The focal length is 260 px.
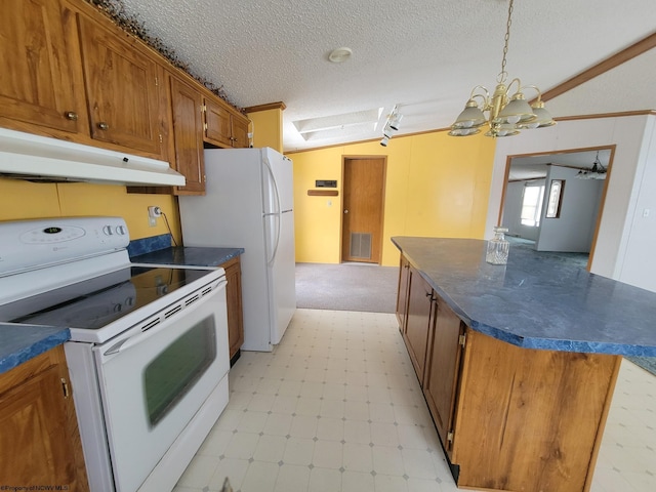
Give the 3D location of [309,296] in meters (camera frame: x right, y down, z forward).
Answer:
(-0.26, 0.69, 3.54)

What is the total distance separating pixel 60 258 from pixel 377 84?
263 centimetres

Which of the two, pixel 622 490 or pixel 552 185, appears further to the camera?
pixel 552 185

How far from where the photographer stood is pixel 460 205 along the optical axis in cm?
469

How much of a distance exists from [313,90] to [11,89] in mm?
2027

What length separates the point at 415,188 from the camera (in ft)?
15.6

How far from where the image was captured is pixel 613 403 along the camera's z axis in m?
1.78

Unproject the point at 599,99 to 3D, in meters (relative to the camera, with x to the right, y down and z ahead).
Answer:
(3.12, -1.68, 3.00)

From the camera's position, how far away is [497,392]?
1.09 metres

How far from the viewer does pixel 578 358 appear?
102 cm

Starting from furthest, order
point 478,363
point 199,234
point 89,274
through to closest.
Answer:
point 199,234 > point 89,274 > point 478,363

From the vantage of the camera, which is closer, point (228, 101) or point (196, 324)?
point (196, 324)

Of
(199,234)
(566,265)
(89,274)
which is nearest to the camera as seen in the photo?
(89,274)

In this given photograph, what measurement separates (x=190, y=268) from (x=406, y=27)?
2.03m

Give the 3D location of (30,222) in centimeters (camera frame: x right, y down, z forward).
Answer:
(-124, -10, 108)

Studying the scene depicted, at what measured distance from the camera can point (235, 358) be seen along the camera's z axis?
2.13 m

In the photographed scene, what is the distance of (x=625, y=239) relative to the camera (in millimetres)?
3291

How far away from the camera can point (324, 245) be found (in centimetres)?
510

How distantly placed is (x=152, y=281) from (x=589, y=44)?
3580 mm

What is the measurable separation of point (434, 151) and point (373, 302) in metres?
3.00

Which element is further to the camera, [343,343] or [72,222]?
[343,343]

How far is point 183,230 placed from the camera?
211 cm

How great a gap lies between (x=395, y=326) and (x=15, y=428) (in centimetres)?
261
